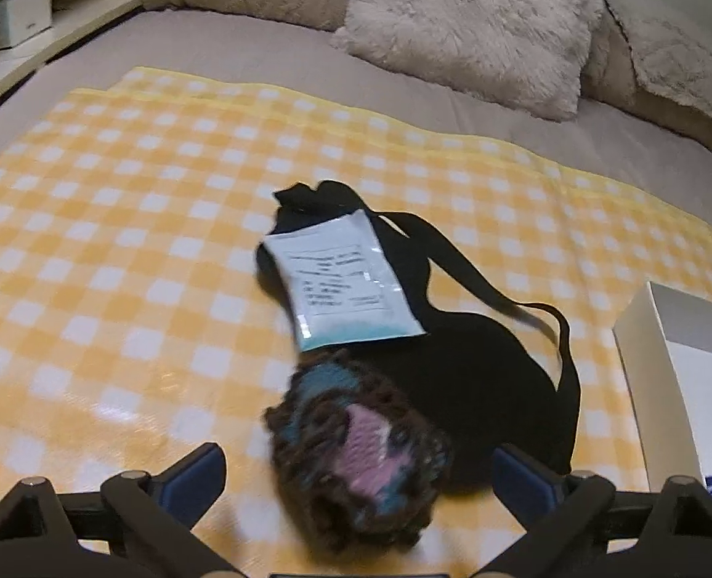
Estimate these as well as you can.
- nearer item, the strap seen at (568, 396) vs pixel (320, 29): the strap seen at (568, 396)
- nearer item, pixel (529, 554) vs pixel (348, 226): pixel (529, 554)
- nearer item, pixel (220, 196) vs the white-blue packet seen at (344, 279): the white-blue packet seen at (344, 279)
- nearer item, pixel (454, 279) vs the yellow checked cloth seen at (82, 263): the yellow checked cloth seen at (82, 263)
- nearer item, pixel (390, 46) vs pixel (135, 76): pixel (135, 76)
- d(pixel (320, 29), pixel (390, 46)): 17.1 cm
